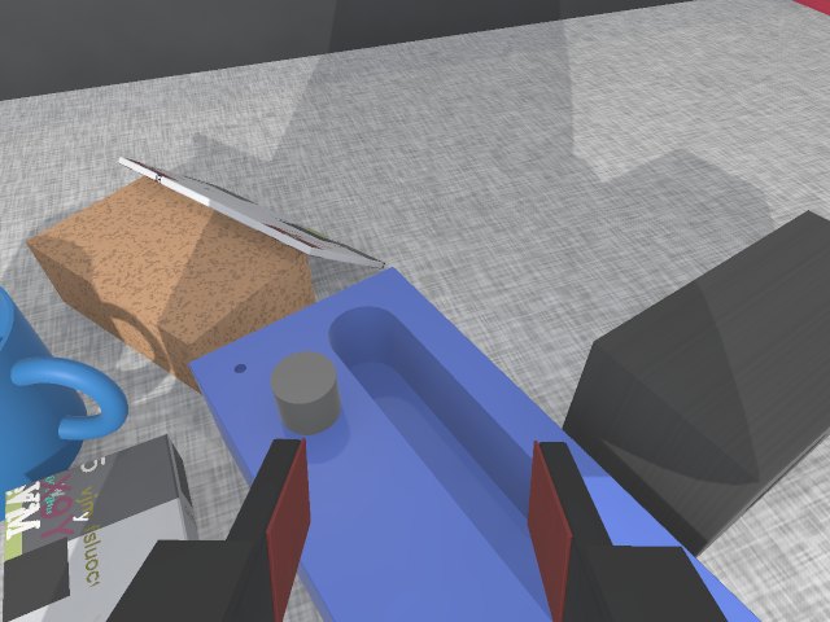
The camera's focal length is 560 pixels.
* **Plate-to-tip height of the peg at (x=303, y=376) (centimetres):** 1.9
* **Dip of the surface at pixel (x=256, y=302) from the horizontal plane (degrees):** 89
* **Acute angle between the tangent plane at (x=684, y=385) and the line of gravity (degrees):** 90
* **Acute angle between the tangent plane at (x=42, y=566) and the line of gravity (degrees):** 90
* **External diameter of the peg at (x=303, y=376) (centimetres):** 2.1
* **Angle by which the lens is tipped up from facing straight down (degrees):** 44
